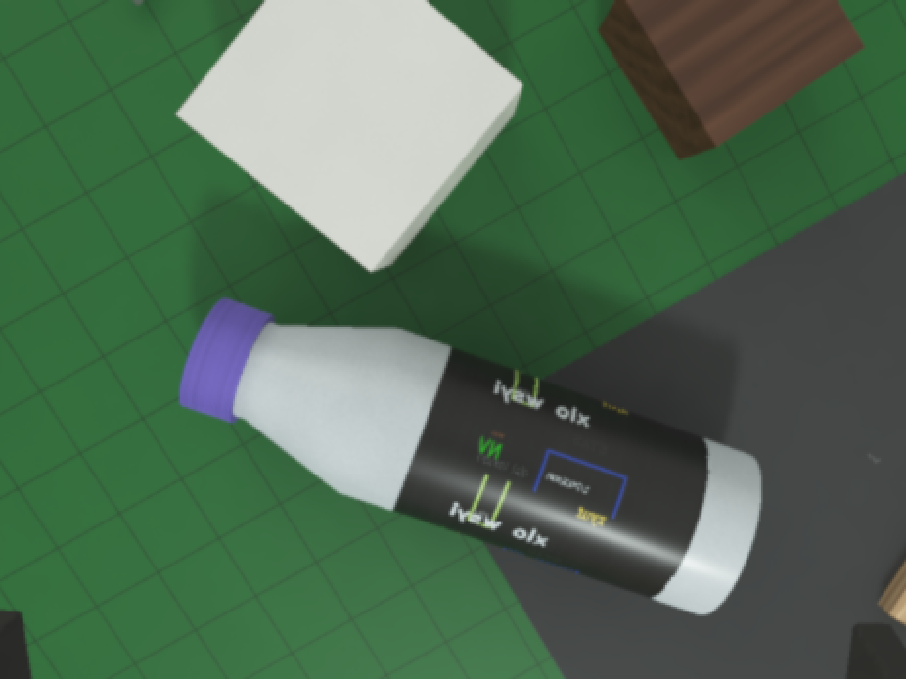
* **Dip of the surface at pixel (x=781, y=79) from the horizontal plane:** 0°
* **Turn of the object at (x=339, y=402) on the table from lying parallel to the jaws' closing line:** 19°
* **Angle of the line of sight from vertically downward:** 6°
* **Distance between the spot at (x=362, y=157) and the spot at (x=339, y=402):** 59mm
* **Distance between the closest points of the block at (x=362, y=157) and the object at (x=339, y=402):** 15mm
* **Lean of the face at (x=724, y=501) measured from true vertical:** 58°
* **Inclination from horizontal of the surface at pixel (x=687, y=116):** 89°
